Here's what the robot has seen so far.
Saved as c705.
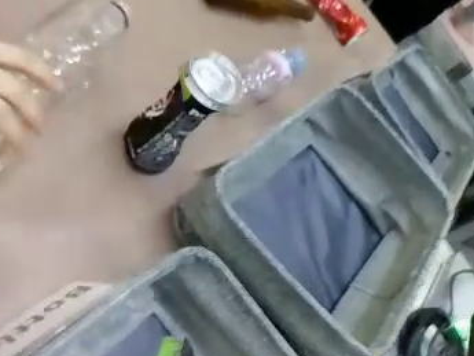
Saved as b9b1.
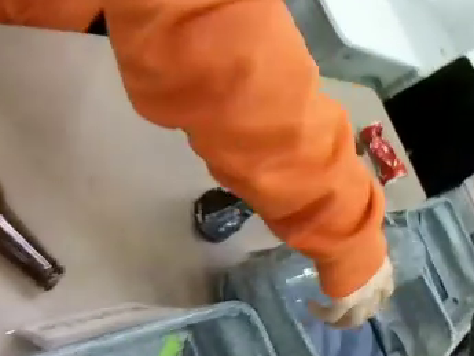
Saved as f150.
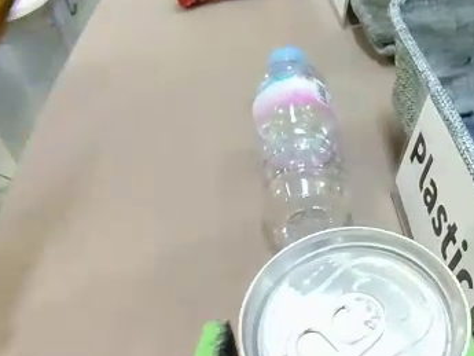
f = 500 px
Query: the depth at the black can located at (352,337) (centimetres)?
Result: 10.6 centimetres.
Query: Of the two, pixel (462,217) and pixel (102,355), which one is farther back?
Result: Pixel (102,355).
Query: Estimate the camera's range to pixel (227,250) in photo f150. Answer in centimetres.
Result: 29.2 centimetres.
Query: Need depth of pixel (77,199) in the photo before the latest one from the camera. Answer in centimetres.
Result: 45.9 centimetres.
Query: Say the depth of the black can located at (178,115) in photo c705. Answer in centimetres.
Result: 42.3 centimetres.
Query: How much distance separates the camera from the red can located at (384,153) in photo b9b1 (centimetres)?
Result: 93.2 centimetres.
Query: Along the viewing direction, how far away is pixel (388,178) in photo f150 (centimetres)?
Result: 30.7 centimetres.
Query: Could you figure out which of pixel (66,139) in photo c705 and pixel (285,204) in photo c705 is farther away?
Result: Pixel (285,204) in photo c705.
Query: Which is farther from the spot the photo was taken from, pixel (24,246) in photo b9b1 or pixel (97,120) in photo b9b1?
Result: Pixel (97,120) in photo b9b1.
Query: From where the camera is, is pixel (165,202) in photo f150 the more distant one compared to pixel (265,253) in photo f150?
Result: Yes.
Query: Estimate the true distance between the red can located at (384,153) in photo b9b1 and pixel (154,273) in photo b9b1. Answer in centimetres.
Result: 59.6 centimetres.
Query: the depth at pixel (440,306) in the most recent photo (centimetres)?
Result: 10.7 centimetres.
